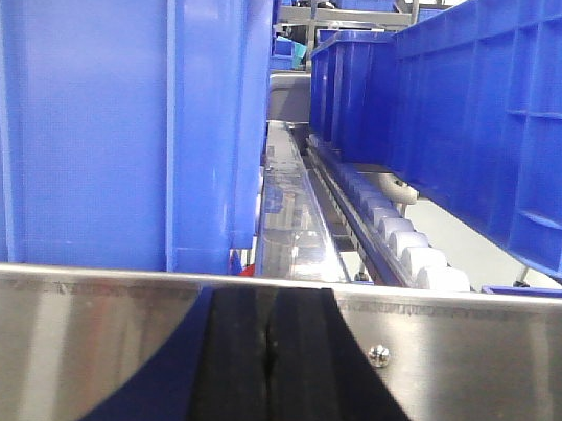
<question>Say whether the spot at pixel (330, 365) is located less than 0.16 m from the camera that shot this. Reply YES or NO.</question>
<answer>YES</answer>
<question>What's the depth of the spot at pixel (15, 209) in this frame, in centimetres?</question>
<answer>Depth: 22.3 cm.</answer>
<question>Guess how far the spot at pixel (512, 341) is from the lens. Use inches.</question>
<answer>Close to 8.9 in.</answer>
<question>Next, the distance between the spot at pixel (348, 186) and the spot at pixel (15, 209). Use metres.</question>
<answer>They're about 0.371 m apart.</answer>
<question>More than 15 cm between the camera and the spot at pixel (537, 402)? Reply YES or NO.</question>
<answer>YES</answer>
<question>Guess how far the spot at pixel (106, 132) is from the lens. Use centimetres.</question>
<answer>About 22.1 cm from the camera.</answer>
